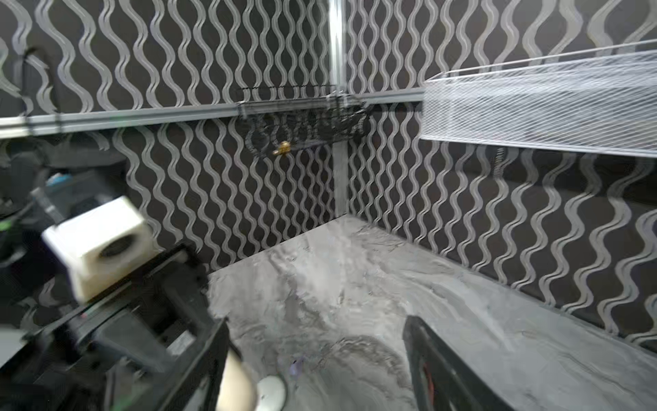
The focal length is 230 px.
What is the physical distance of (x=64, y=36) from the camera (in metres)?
0.414

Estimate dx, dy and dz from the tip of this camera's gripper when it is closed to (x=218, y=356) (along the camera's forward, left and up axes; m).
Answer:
(-0.010, 0.035, -0.004)

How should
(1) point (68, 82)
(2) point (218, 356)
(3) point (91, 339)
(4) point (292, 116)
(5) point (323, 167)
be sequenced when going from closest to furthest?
(2) point (218, 356) < (3) point (91, 339) < (1) point (68, 82) < (4) point (292, 116) < (5) point (323, 167)

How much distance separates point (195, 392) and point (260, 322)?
0.447 metres

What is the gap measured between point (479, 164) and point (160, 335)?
64.5 cm

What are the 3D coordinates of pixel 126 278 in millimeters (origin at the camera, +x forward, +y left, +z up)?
(175, 145, -57)

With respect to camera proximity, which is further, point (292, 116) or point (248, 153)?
point (292, 116)

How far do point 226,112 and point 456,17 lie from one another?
1.876 ft

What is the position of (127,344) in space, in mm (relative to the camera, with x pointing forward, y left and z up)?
(145, 120, -86)

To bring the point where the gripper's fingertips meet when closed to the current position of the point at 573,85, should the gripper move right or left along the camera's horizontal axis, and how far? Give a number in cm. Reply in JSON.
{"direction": "right", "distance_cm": 34.8}

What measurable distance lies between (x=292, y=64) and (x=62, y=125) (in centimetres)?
54.1

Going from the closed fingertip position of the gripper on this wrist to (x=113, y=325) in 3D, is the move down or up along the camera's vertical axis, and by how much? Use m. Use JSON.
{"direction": "down", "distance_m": 0.026}

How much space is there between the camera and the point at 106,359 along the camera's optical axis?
155 millimetres

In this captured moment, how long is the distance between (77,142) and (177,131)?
17.9 centimetres

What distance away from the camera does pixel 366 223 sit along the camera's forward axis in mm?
819

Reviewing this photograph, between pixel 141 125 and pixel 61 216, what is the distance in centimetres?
47.5

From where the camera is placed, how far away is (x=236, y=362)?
0.153 m

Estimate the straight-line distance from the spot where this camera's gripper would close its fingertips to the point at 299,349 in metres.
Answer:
0.377

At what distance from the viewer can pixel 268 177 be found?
731 millimetres

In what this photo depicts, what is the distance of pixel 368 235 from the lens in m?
0.744

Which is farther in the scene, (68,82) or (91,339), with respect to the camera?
(68,82)

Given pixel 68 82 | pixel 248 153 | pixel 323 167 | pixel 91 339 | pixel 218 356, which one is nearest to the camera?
pixel 218 356

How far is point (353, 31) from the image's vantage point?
0.713m

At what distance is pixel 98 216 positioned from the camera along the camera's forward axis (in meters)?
0.123

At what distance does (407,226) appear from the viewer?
0.736 m

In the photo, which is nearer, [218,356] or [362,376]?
[218,356]

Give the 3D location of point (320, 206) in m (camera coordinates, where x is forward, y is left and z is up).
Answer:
(0.900, -0.017, -0.024)
